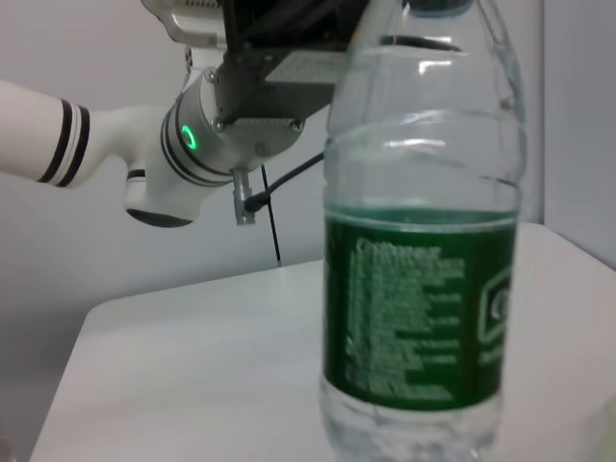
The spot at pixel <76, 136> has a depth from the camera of 37 cm.
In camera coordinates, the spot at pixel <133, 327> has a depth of 65 cm.
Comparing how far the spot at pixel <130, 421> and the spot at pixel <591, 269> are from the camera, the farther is the spot at pixel <591, 269>.
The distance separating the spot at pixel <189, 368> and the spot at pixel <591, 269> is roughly 44 cm.
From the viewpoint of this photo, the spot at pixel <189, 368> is 57 cm away.
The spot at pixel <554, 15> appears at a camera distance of 66 cm.
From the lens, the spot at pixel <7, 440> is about 77 cm away.
